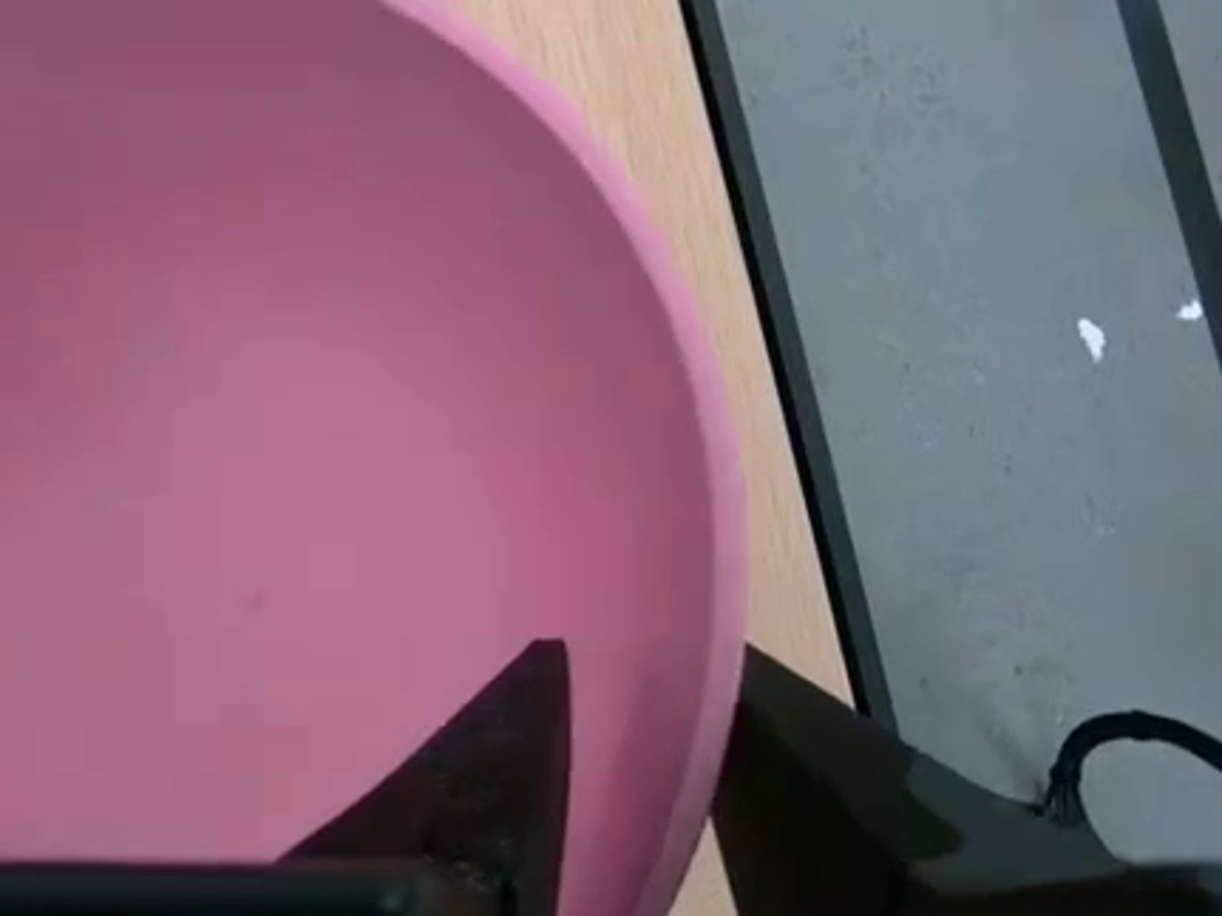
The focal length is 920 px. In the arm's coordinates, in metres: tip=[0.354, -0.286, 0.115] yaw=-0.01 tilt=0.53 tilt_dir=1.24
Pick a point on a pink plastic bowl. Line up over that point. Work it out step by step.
Pink plastic bowl: pixel (180, 415)
Going straight down, the gripper lands at: (628, 673)
Offset right in the picture ≈ -0.062 m
Offset up in the picture ≈ 0.040 m
Picture right, in the arm's axes = (cos(yaw), sin(yaw)) = (cos(-0.01), sin(-0.01)) = (1.000, -0.010)
Picture up, in the arm's axes = (-sin(yaw), cos(yaw)) = (0.010, 1.000)
Move = offset right · picture right + offset up · picture up = -0.062 · (1.000, -0.010) + 0.040 · (0.010, 1.000) = (-0.062, 0.041) m
Goal = tip + move = (0.354, -0.286) + (-0.062, 0.041) = (0.292, -0.245) m
Length of the move = √((-0.062)² + 0.041²) = 0.074 m
Lined up before moving (within 0.02 m)? 0.074 ≥ 0.02, so no
